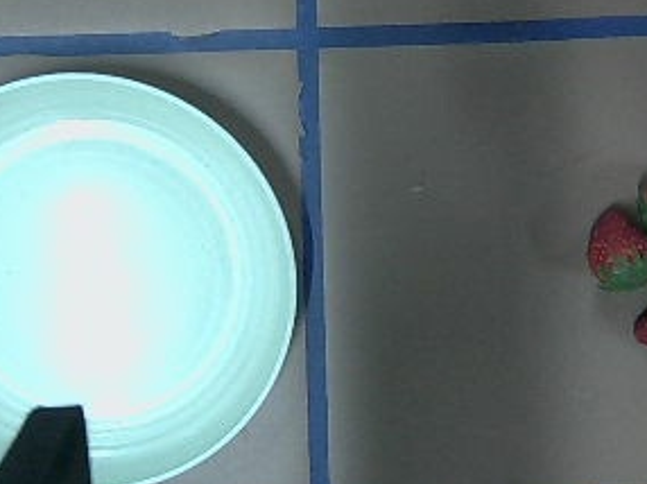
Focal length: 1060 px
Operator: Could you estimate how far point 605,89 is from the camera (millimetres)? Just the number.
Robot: 496
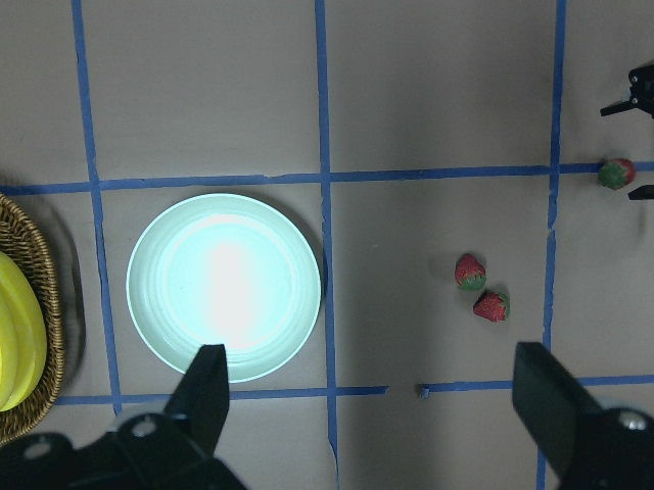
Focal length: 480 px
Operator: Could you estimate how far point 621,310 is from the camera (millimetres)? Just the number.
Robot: 521
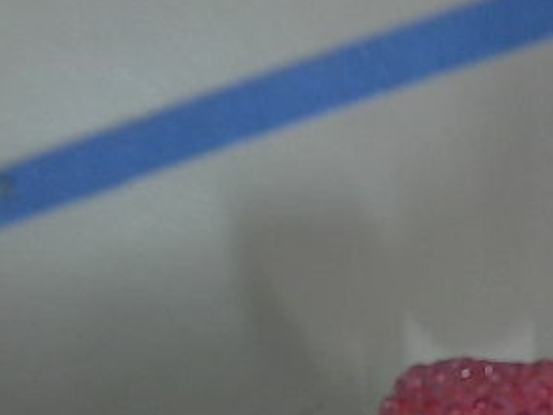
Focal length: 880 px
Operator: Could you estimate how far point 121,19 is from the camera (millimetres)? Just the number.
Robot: 154
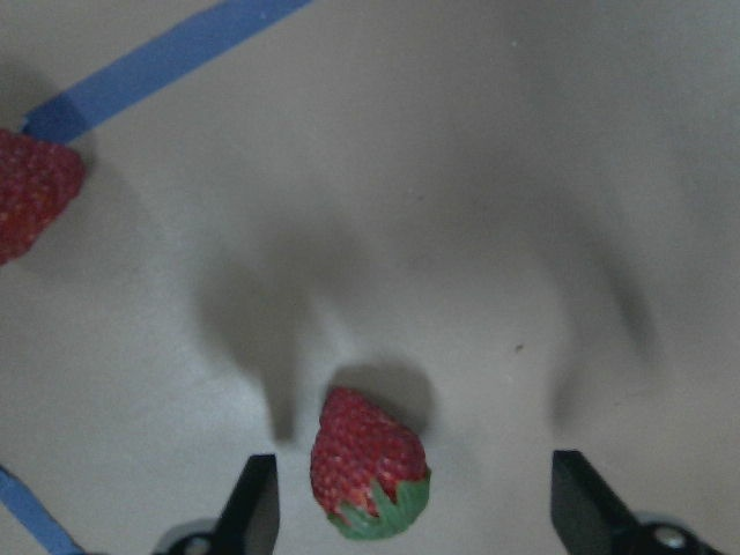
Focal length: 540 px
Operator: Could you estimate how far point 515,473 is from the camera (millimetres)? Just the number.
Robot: 167
